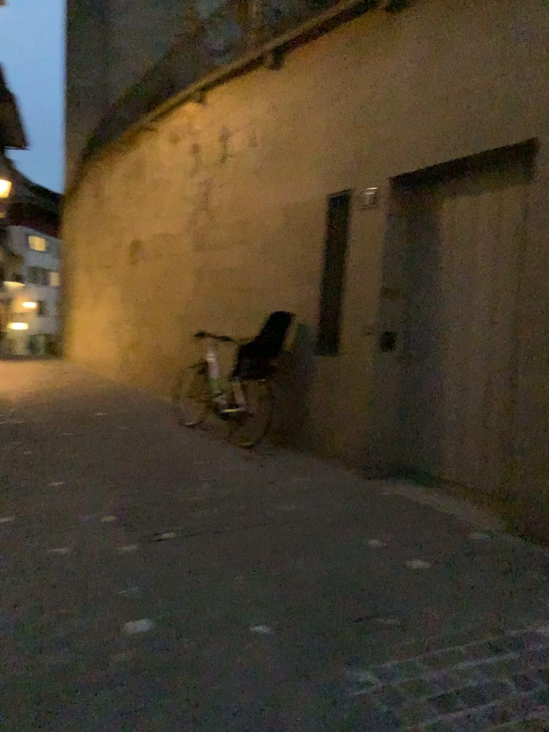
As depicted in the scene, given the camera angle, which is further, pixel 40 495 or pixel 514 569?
pixel 40 495

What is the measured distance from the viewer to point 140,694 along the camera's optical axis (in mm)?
2121

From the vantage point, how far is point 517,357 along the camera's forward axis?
390 cm

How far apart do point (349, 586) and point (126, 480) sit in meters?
2.25

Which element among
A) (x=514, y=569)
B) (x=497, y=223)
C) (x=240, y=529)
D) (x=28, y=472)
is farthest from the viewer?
(x=28, y=472)

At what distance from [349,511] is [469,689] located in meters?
1.89

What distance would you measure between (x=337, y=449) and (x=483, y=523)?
142 cm

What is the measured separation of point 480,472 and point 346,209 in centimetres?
228

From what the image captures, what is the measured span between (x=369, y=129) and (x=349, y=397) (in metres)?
2.12

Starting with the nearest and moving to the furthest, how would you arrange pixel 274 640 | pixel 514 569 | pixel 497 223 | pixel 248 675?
pixel 248 675, pixel 274 640, pixel 514 569, pixel 497 223

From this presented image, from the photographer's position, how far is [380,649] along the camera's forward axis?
95.0 inches

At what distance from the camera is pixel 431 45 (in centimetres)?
424

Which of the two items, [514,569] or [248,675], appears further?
[514,569]

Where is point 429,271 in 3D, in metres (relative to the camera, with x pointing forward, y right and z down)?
(4.55, 1.16, -0.65)

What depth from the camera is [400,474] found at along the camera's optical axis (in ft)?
15.9

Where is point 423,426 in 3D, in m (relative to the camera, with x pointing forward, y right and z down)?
(4.61, 1.13, 0.52)

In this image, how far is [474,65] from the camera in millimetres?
3914

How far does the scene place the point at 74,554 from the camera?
10.8ft

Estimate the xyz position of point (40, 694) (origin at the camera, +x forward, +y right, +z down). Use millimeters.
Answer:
(2125, -815, 1176)

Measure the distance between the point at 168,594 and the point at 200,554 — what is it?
1.58 feet

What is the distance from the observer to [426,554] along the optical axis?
336 centimetres

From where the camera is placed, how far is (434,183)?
4.49 meters

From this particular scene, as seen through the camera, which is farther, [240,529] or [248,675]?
[240,529]
